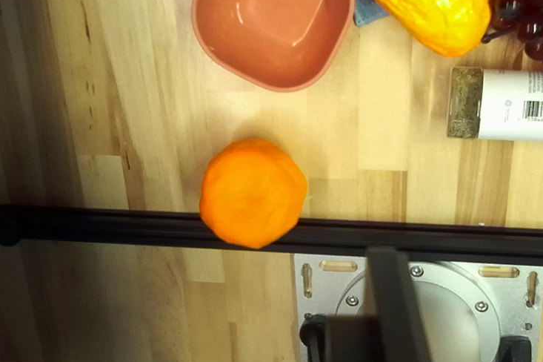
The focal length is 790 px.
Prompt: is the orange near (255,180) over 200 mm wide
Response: no

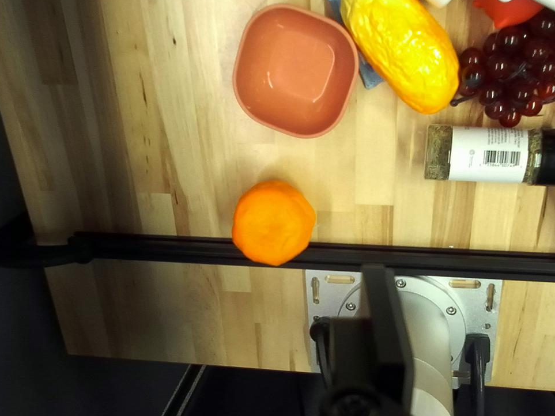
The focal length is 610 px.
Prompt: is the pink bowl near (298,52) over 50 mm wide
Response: yes

